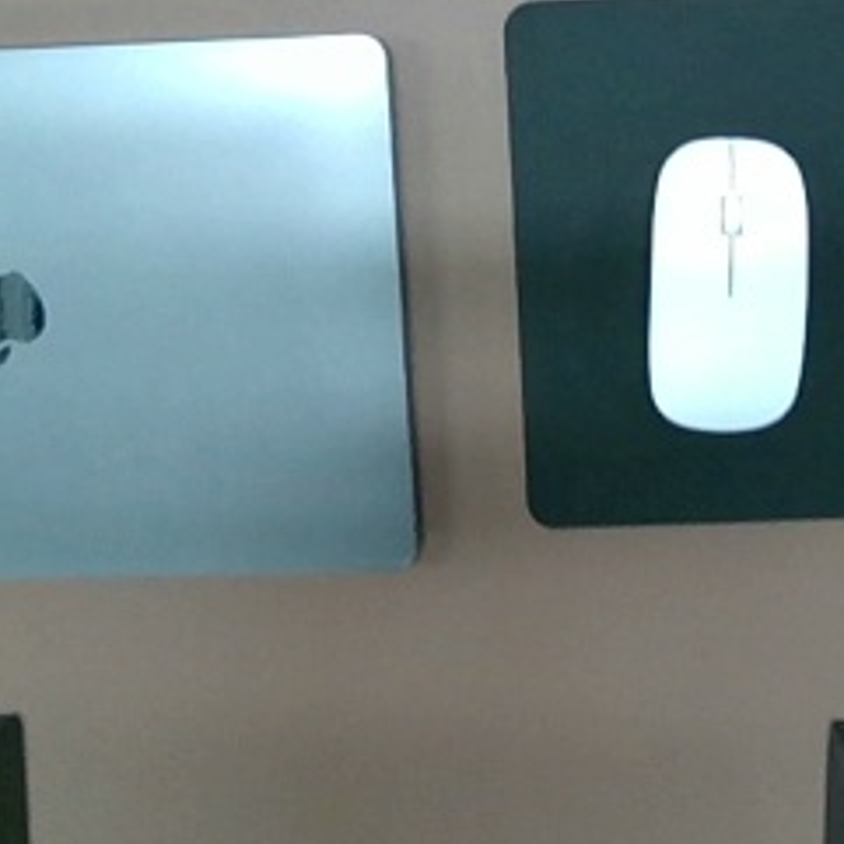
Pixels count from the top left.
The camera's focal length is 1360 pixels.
In the camera view, does sliding the mouse toward the silver laptop mean moving it left or right?
left
Which direction, left or right, should a viewer glance to move from the silver laptop over to the mouse in this picture?
right
